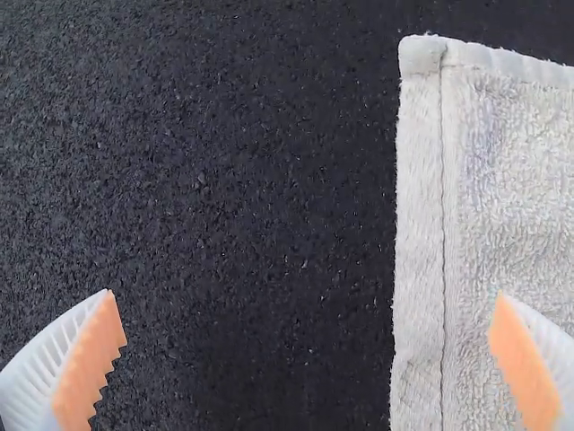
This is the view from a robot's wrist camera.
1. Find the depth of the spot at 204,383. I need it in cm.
12.3 centimetres.
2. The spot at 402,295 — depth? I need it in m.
0.125 metres.
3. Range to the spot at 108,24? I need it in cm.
14.6 centimetres.
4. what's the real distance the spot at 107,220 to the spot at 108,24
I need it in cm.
7.1 centimetres.
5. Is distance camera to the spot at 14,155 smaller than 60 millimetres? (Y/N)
N.
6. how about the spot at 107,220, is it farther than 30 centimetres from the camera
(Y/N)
N.
